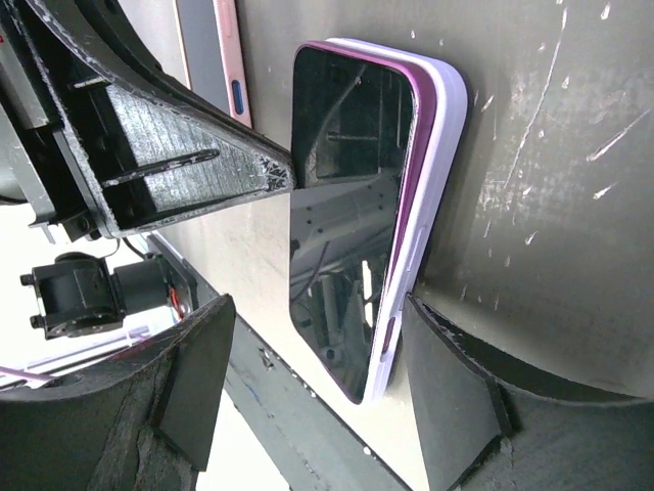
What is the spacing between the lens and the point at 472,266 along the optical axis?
0.134 m

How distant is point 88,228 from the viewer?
6.61 inches

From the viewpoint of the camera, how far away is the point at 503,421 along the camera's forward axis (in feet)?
0.215

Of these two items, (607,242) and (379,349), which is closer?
(607,242)

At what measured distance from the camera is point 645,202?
0.090m

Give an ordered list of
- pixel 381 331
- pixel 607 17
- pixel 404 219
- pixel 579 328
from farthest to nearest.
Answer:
pixel 381 331, pixel 404 219, pixel 579 328, pixel 607 17

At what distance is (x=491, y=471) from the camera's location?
0.234 feet

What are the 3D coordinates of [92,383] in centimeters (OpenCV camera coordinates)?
(-4.2, 2.4, 7.2)

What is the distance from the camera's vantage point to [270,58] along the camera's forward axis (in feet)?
0.685

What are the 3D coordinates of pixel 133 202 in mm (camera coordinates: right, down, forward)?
(-87, -21, 178)

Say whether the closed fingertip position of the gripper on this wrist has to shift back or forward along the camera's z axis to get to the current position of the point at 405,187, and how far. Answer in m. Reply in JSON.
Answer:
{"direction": "back", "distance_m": 0.026}

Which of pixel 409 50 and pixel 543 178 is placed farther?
pixel 409 50

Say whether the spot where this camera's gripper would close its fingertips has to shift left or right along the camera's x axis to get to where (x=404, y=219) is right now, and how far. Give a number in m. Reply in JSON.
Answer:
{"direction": "right", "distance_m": 0.029}

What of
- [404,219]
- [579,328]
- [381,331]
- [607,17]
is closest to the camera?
[607,17]

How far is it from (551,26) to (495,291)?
75 millimetres

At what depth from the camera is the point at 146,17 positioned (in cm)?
36.9

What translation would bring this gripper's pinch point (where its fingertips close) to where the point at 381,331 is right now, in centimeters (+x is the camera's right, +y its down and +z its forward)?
(2.5, 1.2, 0.4)

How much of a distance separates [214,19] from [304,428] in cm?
26.7

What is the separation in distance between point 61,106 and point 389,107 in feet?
0.405

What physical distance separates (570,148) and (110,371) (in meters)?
0.118

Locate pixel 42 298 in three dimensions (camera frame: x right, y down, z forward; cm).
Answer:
(-29.3, 5.1, 40.8)

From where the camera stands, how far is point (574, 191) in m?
0.102

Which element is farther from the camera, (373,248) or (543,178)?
(373,248)

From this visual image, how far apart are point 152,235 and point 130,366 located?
524mm

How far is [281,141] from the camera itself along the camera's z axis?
0.718 ft

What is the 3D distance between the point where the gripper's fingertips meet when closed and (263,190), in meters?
0.059

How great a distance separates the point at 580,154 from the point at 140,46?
18.2cm
